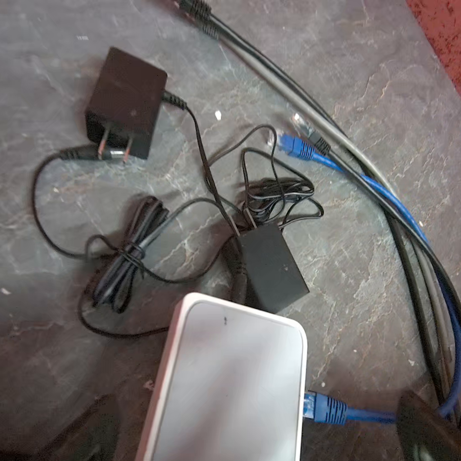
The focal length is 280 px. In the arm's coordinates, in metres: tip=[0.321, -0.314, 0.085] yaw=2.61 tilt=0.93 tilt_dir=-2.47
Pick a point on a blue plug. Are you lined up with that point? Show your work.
Blue plug: pixel (321, 409)
Where the gripper would land, going straight down: (219, 401)
Gap right in the image ≈ 0.060 m
Gap up in the image ≈ -0.007 m
Image right, in the arm's axes = (cos(yaw), sin(yaw)) = (cos(2.61), sin(2.61)) = (-0.862, 0.507)
Image up, in the arm's axes = (-sin(yaw), cos(yaw)) = (-0.507, -0.862)
Move = gap right · image right + gap up · image up = 0.060 · (-0.862, 0.507) + (-0.007) · (-0.507, -0.862) = (-0.048, 0.036) m
New position = tip + move = (0.321, -0.314) + (-0.048, 0.036) = (0.273, -0.278) m
Distance to move = √((-0.048)² + 0.036²) = 0.060 m
Lined up (within 0.02 m)? 0.060 ≥ 0.02, so no
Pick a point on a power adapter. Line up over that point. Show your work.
Power adapter: pixel (272, 268)
Where the gripper would land, going straight down: (219, 401)
Gap right in the image ≈ 0.034 m
Gap up in the image ≈ 0.065 m
Image right, in the arm's axes = (cos(yaw), sin(yaw)) = (cos(2.61), sin(2.61)) = (-0.862, 0.507)
Image up, in the arm's axes = (-sin(yaw), cos(yaw)) = (-0.507, -0.862)
Move = gap right · image right + gap up · image up = 0.034 · (-0.862, 0.507) + 0.065 · (-0.507, -0.862) = (-0.062, -0.039) m
New position = tip + move = (0.321, -0.314) + (-0.062, -0.039) = (0.259, -0.353) m
Distance to move = √((-0.062)² + (-0.039)²) = 0.073 m
Lined up before moving (within 0.02 m)? 0.073 ≥ 0.02, so no
